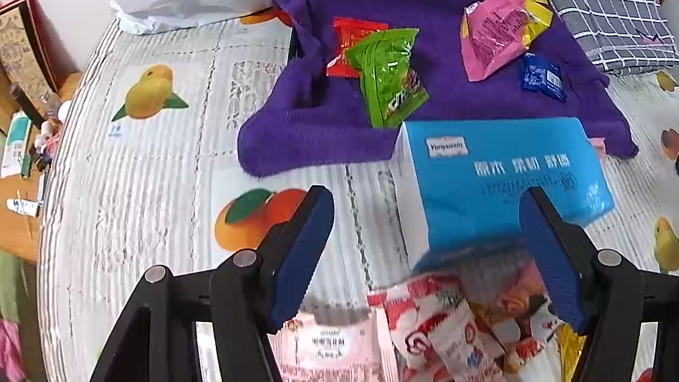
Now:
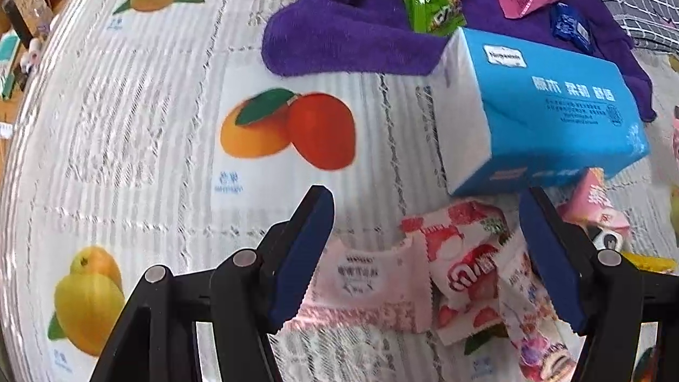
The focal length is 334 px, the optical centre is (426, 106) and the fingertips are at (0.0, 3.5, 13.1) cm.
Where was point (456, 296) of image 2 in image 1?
[413, 359]
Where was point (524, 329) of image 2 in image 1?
out of view
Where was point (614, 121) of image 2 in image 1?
[568, 187]
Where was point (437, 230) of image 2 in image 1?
[397, 304]
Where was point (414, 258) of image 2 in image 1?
[375, 329]
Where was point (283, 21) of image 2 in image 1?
[251, 131]
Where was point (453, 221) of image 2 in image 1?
[411, 294]
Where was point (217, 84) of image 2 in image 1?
[206, 186]
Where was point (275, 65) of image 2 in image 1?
[251, 169]
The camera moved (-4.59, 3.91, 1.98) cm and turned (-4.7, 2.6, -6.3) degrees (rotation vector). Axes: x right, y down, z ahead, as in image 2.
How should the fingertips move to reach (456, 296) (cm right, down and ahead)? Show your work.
Match in image 1: (413, 359)
Lens distortion: too large to triangulate
Estimated depth ≈ 15.0 cm
Right of the camera ≈ 1.5 cm
Down from the camera ≈ 9.7 cm
Offset = (right, down, depth) − fingertips = (1.5, 9.7, 15.0) − (0.0, 3.5, 13.1) = (1.5, 6.2, 1.9) cm
Between the fingers? no
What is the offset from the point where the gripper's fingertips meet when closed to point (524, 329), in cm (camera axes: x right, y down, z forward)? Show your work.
Match in image 1: out of view, so can't triangulate
Estimated depth ≈ 13.0 cm
Right of the camera ≈ 4.8 cm
Down from the camera ≈ 10.8 cm
Offset = (right, down, depth) − fingertips = (4.8, 10.8, 13.0) − (0.0, 3.5, 13.1) = (4.8, 7.3, -0.1) cm
Between the fingers? no
